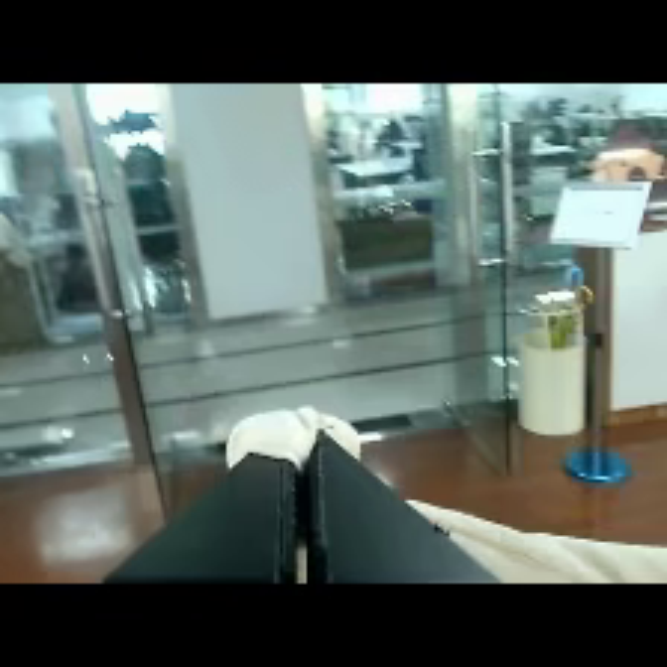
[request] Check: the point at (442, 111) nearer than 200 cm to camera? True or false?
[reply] true
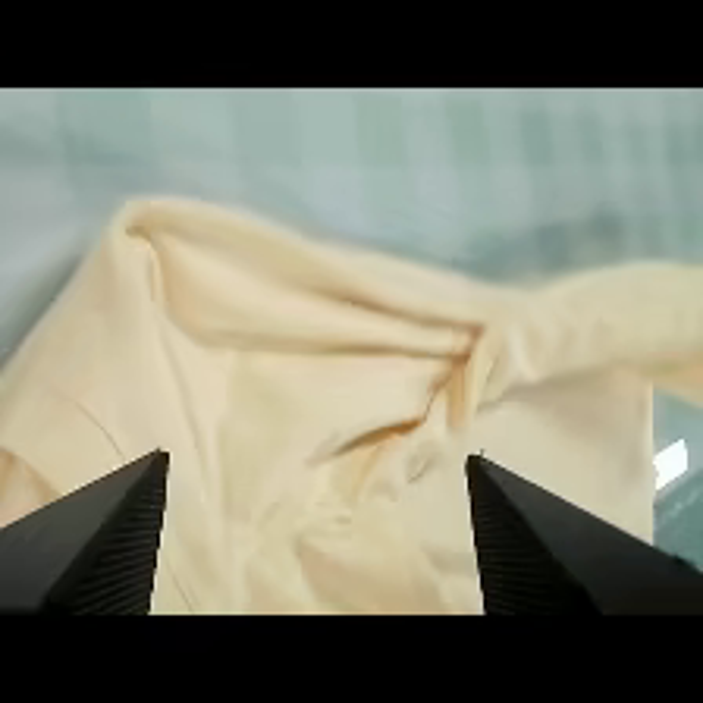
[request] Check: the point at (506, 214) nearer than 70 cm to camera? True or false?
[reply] true
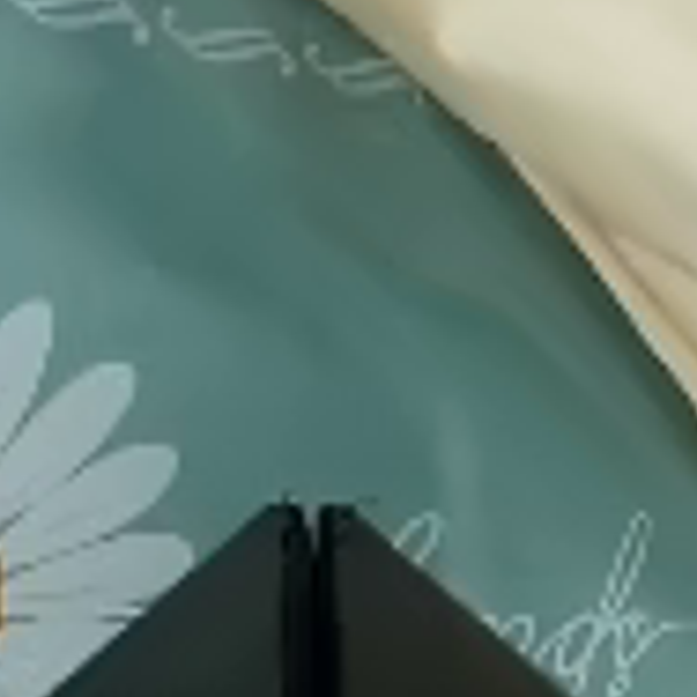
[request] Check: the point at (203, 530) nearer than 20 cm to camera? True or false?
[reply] false
